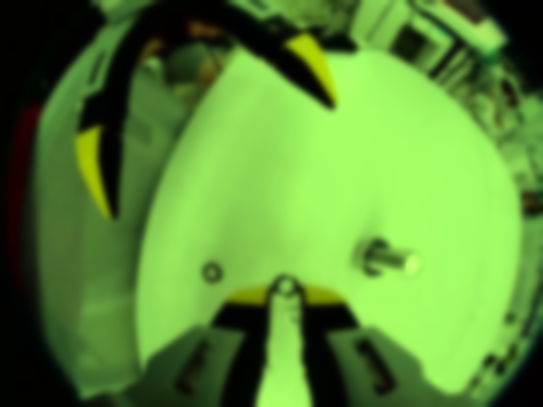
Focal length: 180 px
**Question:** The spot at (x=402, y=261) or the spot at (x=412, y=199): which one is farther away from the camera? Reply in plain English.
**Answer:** My answer is the spot at (x=412, y=199).

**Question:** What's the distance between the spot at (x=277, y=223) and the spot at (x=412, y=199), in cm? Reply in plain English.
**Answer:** Approximately 15.6 centimetres.

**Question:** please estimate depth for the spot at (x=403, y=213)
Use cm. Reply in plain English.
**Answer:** About 16.2 centimetres.

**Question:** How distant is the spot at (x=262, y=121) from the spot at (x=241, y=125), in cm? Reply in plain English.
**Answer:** Roughly 2.2 centimetres in a straight line.

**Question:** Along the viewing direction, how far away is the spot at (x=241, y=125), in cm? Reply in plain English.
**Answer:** 17.4 centimetres.

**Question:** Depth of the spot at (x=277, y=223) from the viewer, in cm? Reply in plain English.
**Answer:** Somewhere near 15.9 centimetres.

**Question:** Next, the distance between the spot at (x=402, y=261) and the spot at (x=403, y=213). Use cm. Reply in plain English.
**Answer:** Best guess: 9.2 centimetres.

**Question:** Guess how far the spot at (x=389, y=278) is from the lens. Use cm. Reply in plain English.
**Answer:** Roughly 15.2 centimetres.

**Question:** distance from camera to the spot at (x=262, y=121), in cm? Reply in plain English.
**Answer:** I'd say 17.5 centimetres.

